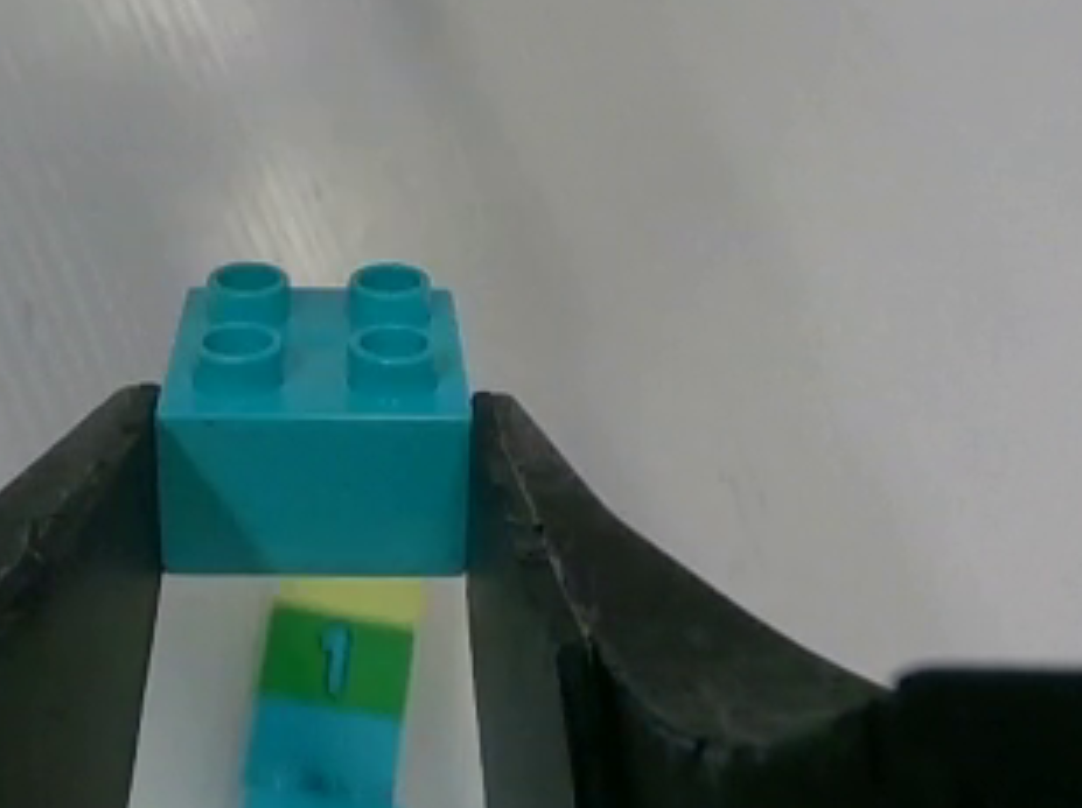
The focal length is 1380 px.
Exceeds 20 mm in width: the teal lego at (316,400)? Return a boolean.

True

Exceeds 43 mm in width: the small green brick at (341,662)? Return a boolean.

False

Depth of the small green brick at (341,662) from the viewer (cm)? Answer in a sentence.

The range from the camera to the small green brick at (341,662) is 28.0 cm.

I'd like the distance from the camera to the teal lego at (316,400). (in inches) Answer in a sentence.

From the lens, the teal lego at (316,400) is about 5.6 in away.

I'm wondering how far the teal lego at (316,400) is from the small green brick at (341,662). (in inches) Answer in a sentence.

The distance separating the small green brick at (341,662) and the teal lego at (316,400) is roughly 6.1 in.

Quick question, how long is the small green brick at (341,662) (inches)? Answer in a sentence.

The object referred to as the small green brick at (341,662) is roughly 1.2 in long.

